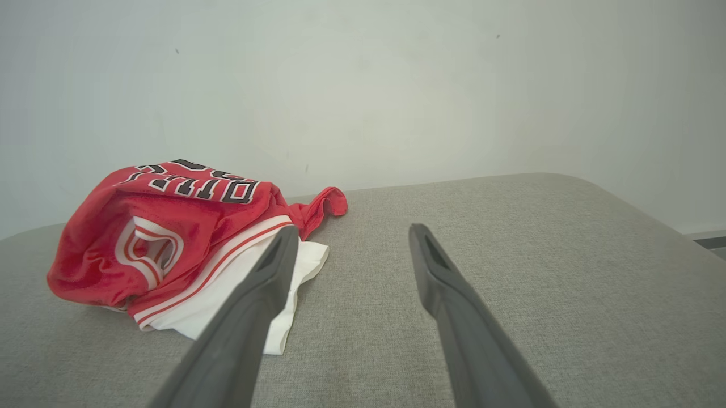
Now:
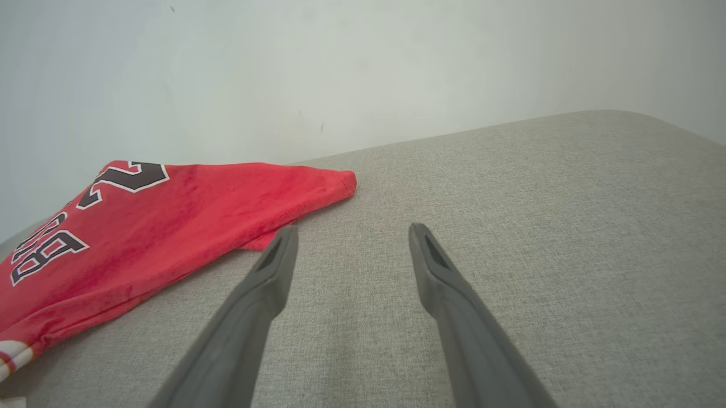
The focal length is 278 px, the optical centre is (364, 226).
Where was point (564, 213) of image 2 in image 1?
[500, 266]
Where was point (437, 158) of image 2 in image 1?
[404, 208]
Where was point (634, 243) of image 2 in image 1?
[551, 294]
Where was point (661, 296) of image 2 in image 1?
[565, 339]
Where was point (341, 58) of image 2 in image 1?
[329, 109]
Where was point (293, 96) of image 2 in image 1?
[283, 138]
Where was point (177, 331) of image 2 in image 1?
[161, 353]
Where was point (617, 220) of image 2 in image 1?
[541, 274]
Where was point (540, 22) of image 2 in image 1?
[500, 95]
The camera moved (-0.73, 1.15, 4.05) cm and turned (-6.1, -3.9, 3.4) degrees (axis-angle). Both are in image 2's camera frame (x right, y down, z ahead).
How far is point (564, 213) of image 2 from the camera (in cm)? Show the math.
Same point in image 1: (500, 266)
Lens distortion: small
With the camera's turn undone = (500, 266) rotated by (6.1, 3.9, -3.4) degrees = (524, 228)
Disparity in x = 524 - 564 = -40 px
Pixels from centre = 524 - 364 = 160 px
Depth = (focal length · move right - pixels from centre · move ahead) / disparity = (278 · (-0.73) - 160 · 4.05) / (-40) = (-202.94 - 648) / (-40) = -850.94 / (-40) = 21.3 cm
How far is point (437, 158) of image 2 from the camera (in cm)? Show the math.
Same point in image 1: (404, 208)
Lens distortion: small
With the camera's turn undone = (404, 208) rotated by (6.1, 3.9, -3.4) degrees = (422, 175)
Disparity in y = 175 - 158 = 17 px
Pixels from centre = 175 - 226 = -51 px
Depth = (focal length · move down - pixels from centre · move ahead) / disparity = (278 · 1.15 - (-51) · 4.05) / 17 = (319.7 - (-206.55)) / 17 = 526.25 / 17 = 31.0 cm
